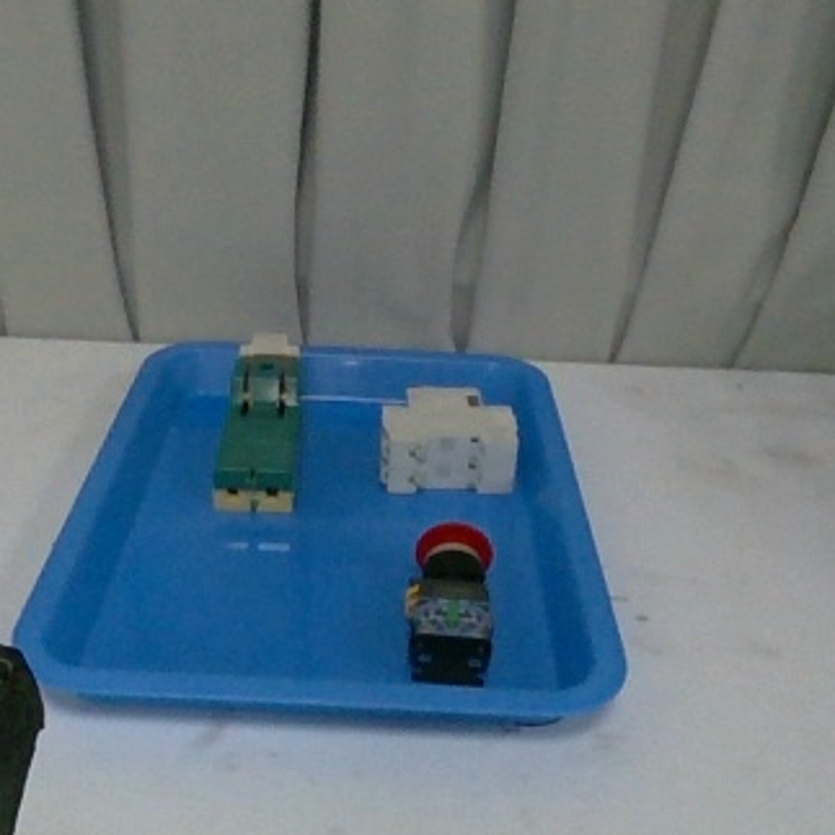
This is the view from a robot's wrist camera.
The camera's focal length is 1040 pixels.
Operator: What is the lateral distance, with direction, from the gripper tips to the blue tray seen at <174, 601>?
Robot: Left: 92 millimetres.
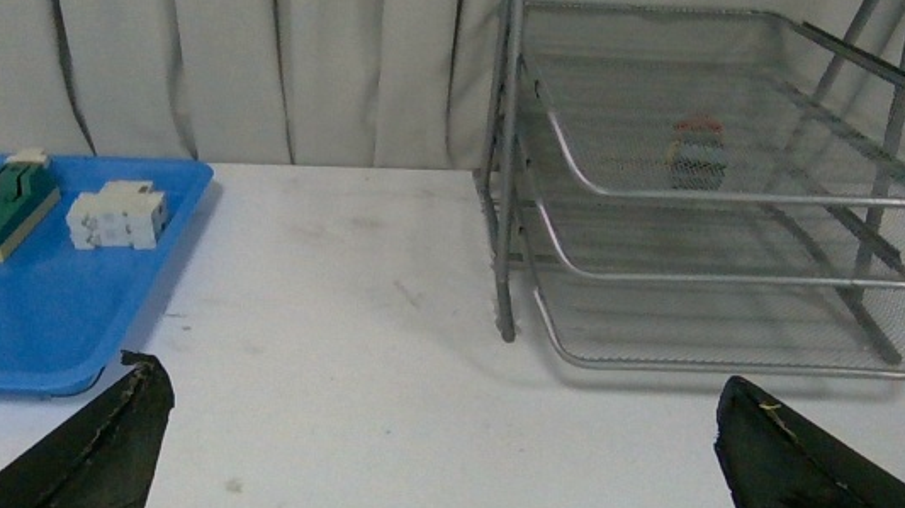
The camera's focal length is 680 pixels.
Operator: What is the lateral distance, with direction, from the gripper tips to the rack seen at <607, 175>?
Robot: Right: 126 millimetres.
